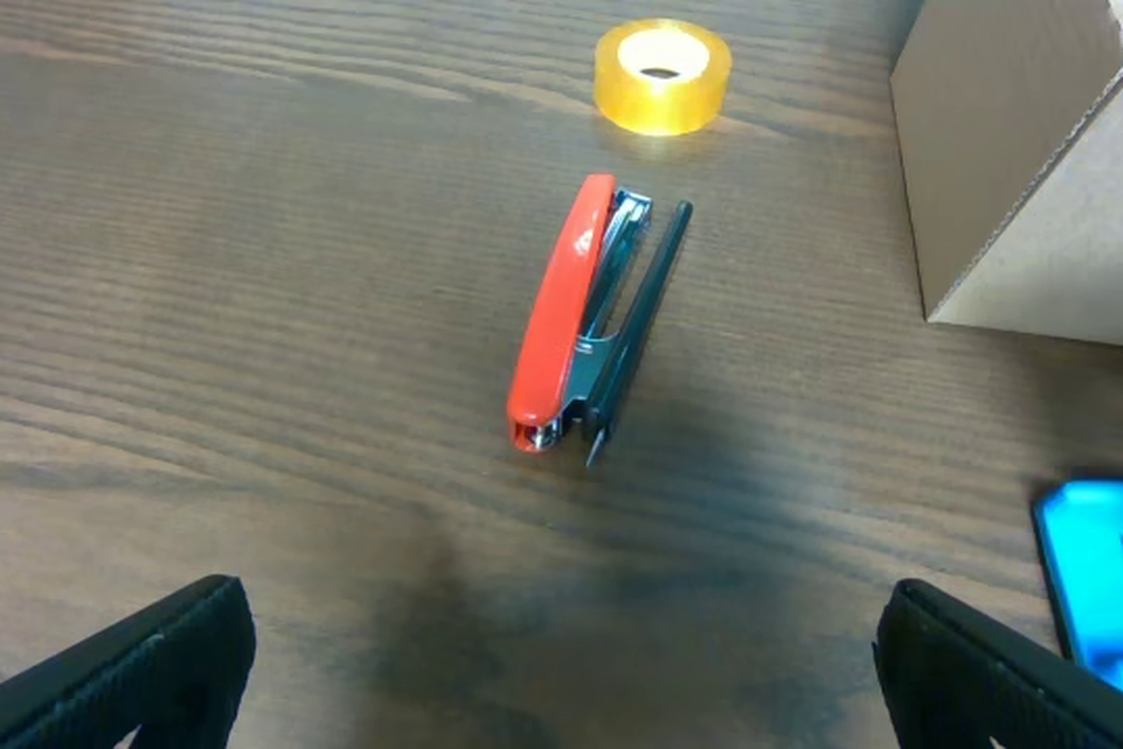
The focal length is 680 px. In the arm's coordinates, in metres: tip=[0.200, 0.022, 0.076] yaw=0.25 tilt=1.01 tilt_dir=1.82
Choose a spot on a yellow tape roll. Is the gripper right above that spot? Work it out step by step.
Yellow tape roll: pixel (664, 59)
Spot straight below the gripper: (554, 693)
Gap right in the image: about 0.042 m
Gap up in the image: about 0.240 m
Image right, in the arm's axes = (cos(yaw), sin(yaw)) = (cos(0.25), sin(0.25)) = (0.969, 0.247)
Image up, in the arm's axes = (-sin(yaw), cos(yaw)) = (-0.247, 0.969)
Move = gap right * image right + gap up * image up = 0.042 * (0.969, 0.247) + 0.240 * (-0.247, 0.969) = (-0.019, 0.243) m
New position = tip + move = (0.200, 0.022) + (-0.019, 0.243) = (0.181, 0.265) m
Distance to move = sqrt((-0.019)^2 + 0.243^2) = 0.244 m
Lined up (within 0.02 m)? 0.244 >= 0.02, so no
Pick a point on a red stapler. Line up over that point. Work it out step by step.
Red stapler: pixel (577, 371)
Spot straight below the gripper: (554, 693)
Gap right in the image: about 0.005 m
Gap up in the image: about 0.082 m
Image right, in the arm's axes = (cos(yaw), sin(yaw)) = (cos(0.25), sin(0.25)) = (0.969, 0.247)
Image up, in the arm's axes = (-sin(yaw), cos(yaw)) = (-0.247, 0.969)
Move = gap right * image right + gap up * image up = 0.005 * (0.969, 0.247) + 0.082 * (-0.247, 0.969) = (-0.015, 0.081) m
New position = tip + move = (0.200, 0.022) + (-0.015, 0.081) = (0.185, 0.103) m
Distance to move = sqrt((-0.015)^2 + 0.081^2) = 0.082 m
Lined up before the move (within 0.02 m)? 0.082 >= 0.02, so no
